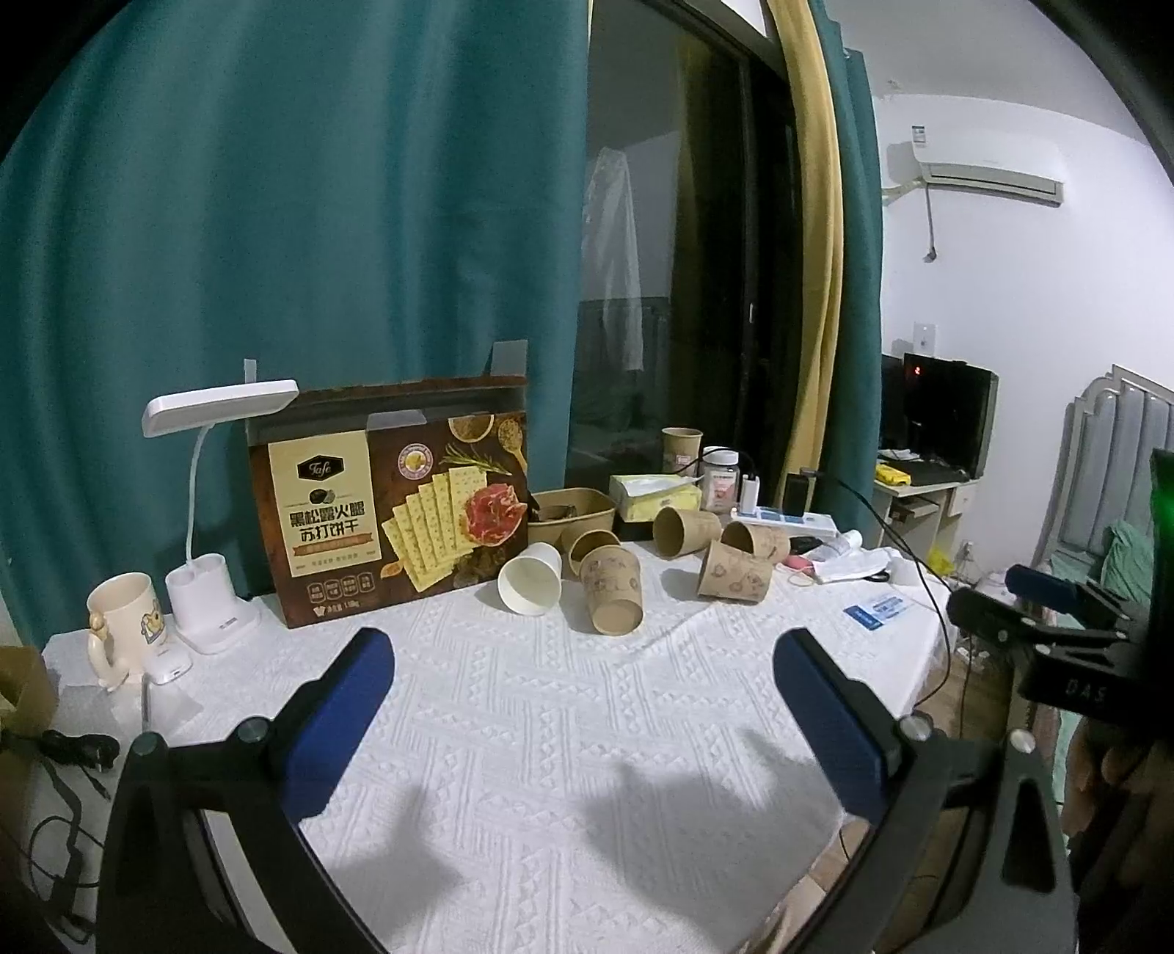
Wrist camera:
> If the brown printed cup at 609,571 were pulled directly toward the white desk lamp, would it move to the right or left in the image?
left
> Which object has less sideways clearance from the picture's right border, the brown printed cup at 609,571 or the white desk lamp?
the brown printed cup
